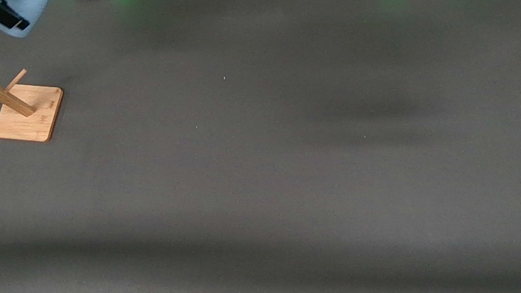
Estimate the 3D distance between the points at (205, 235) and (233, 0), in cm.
67.4
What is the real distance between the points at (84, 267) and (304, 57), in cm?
78.5
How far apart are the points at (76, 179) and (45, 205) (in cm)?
9.5
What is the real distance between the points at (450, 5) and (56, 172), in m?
1.193
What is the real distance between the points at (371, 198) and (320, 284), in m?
0.240
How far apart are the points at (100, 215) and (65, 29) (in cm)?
57.0
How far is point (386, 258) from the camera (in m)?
0.970
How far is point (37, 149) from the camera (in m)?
1.100
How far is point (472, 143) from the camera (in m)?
1.055
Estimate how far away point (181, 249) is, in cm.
99.8
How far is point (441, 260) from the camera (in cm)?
96.1
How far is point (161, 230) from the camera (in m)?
1.017
